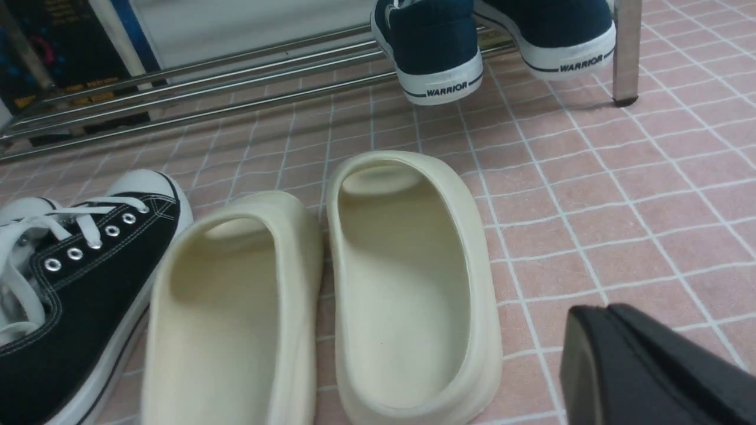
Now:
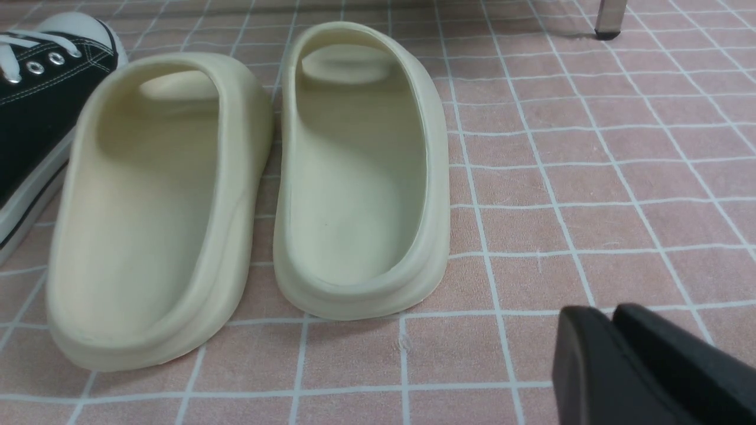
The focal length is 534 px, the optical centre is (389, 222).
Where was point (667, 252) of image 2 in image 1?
[720, 325]
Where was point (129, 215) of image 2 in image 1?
[206, 356]
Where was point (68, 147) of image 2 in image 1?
[146, 297]
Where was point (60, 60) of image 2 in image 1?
[132, 219]
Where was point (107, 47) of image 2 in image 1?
[170, 197]
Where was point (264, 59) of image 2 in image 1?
[308, 179]
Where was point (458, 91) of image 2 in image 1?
[489, 183]
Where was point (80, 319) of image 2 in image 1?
out of view
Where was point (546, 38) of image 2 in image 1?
[565, 114]
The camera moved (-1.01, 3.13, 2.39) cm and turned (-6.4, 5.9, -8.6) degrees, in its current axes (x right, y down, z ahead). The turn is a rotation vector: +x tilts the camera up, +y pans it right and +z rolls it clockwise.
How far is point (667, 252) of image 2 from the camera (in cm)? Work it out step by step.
Same point in image 1: (720, 325)
Lens distortion: small
With the camera's turn undone = (720, 325) rotated by (6.4, -5.9, 8.6) degrees = (630, 301)
Shift in y = 301 − 252 = 49 px
Pixels from centre = 301 − 222 = 79 px
Depth = (focal length × move down − pixels from centre × move ahead) ÷ shift = (534 × 3.13 − 79 × 2.39) ÷ 49 = (1671.42 − 188.81) ÷ 49 = 1482.61 ÷ 49 = 30.3 cm
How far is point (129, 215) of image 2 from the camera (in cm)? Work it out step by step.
Same point in image 1: (206, 356)
Lens distortion: small
With the camera's turn undone = (206, 356) rotated by (6.4, -5.9, 8.6) degrees = (132, 265)
Shift in y = 265 − 215 = 50 px
Pixels from centre = 265 − 222 = 43 px
Depth = (focal length × move down − pixels from centre × move ahead) ÷ shift = (534 × 3.13 − 43 × 2.39) ÷ 50 = (1671.42 − 102.77) ÷ 50 = 1568.65 ÷ 50 = 31.4 cm
